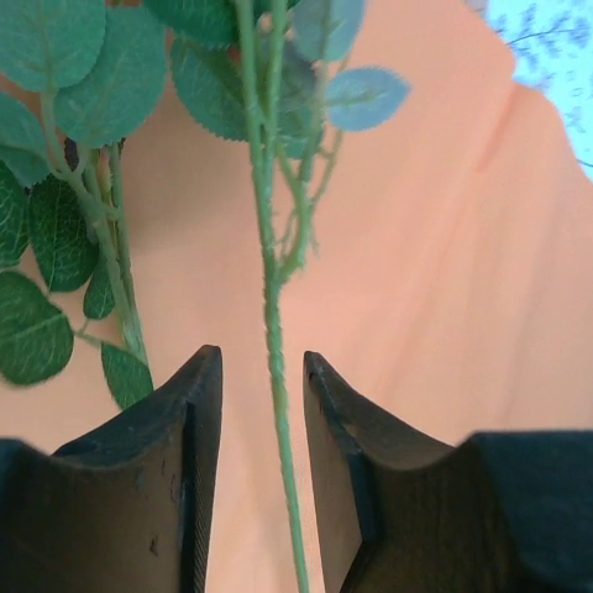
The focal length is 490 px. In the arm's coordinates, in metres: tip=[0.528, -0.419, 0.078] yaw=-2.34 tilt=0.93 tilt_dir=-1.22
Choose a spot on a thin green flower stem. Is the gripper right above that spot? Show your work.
Thin green flower stem: pixel (255, 142)
Where the gripper would land: (199, 337)
Error right in the image ≈ -0.007 m, ignoring height (the point only appears right of the landing spot because of the viewpoint)
Error up in the image ≈ 0.063 m
Image right, in the arm's axes = (cos(yaw), sin(yaw)) = (cos(-2.34), sin(-2.34)) = (-0.696, -0.718)
Image up, in the arm's axes = (-sin(yaw), cos(yaw)) = (0.718, -0.696)
Move = error right · image right + error up · image up = -0.007 · (-0.696, -0.718) + 0.063 · (0.718, -0.696) = (0.050, -0.039) m
New position = tip + move = (0.528, -0.419) + (0.050, -0.039) = (0.578, -0.458) m
Length of the move = √(0.050² + (-0.039)²) = 0.063 m
Lined up (within 0.02 m)? 0.063 ≥ 0.02, so no
